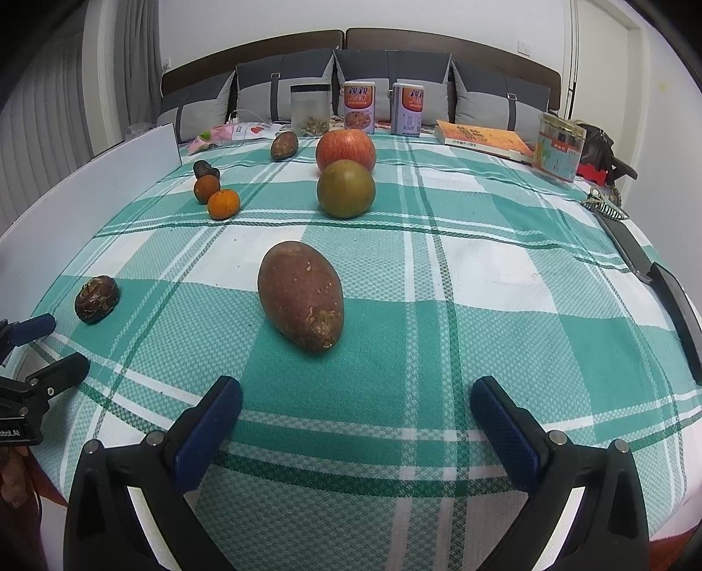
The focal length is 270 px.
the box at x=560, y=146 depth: 30.2 cm
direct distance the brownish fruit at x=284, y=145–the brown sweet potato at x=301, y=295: 32.8 cm
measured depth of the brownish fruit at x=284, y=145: 33.5 cm
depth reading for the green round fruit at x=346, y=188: 19.3 cm
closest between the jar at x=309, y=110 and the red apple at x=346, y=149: The red apple
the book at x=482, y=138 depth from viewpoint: 44.0 cm
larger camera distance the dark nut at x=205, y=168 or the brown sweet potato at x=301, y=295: The dark nut
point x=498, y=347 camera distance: 12.5 cm
